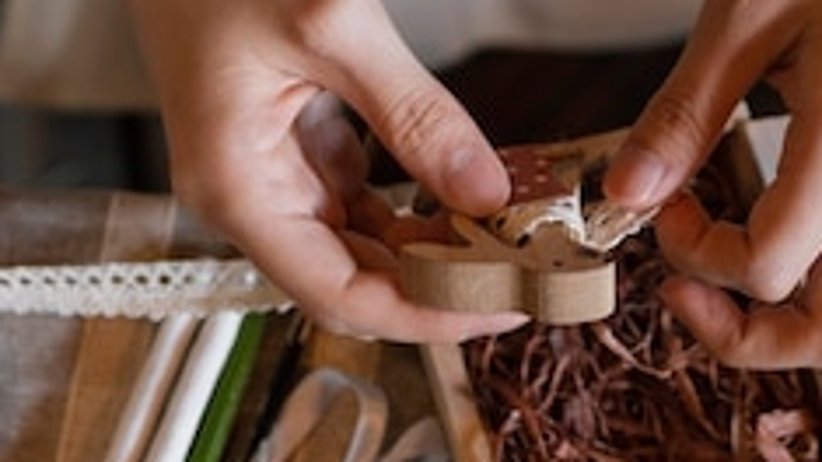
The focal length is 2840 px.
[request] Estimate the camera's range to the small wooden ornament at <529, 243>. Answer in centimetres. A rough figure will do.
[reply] approx. 72 cm
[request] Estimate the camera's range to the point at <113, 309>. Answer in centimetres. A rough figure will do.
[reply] approx. 80 cm
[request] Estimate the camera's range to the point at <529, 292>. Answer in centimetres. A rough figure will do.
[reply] approx. 71 cm
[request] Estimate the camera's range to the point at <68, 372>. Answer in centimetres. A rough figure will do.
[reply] approx. 79 cm
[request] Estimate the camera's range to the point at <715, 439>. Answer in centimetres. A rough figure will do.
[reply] approx. 77 cm
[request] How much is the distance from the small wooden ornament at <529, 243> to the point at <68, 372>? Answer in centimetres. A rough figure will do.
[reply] approx. 16 cm
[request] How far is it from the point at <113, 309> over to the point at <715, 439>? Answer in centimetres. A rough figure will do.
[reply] approx. 17 cm
